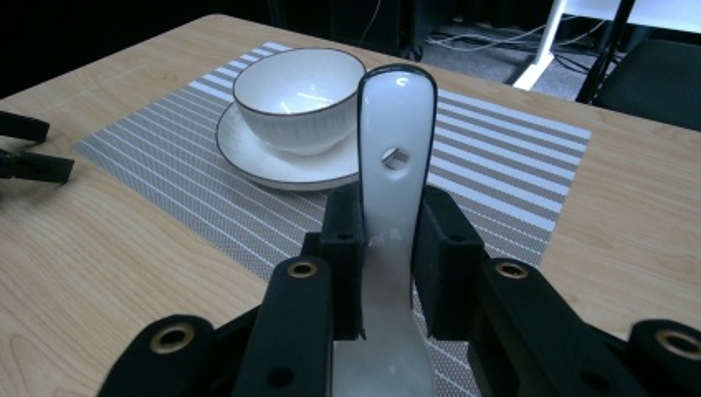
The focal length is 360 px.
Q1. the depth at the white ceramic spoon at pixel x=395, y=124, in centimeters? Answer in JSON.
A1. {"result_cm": 8.6}

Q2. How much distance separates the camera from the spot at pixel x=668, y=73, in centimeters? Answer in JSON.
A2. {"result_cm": 74.3}

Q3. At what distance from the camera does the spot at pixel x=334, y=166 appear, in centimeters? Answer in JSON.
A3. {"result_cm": 32.4}

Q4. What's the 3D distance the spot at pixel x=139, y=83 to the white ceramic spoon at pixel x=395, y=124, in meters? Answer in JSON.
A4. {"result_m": 0.503}

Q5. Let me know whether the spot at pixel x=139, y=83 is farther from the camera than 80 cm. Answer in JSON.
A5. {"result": false}

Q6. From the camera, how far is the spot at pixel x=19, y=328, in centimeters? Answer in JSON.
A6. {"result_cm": 23.8}

